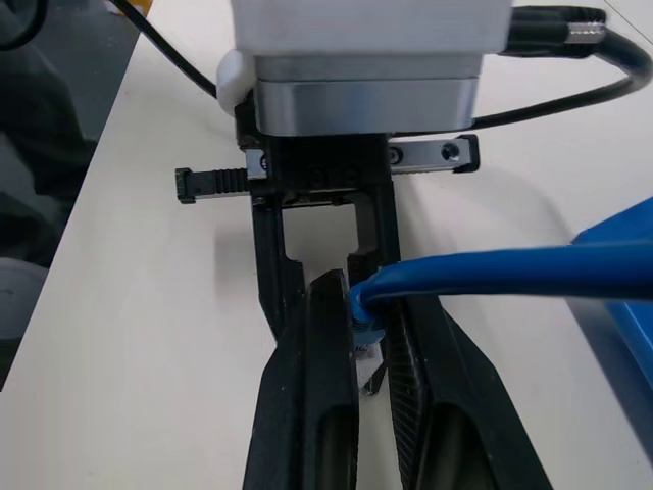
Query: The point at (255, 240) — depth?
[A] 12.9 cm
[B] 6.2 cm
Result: [A]
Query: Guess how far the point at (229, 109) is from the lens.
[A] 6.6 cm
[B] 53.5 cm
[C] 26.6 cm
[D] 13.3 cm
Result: [D]
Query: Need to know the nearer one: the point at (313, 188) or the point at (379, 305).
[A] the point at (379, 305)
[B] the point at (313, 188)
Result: [A]
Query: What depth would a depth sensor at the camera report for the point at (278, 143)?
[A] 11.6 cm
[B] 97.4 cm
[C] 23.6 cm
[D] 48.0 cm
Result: [A]
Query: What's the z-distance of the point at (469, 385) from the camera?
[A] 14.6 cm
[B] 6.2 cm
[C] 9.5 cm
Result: [B]
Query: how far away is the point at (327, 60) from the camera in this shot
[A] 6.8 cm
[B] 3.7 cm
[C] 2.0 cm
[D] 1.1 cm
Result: [A]
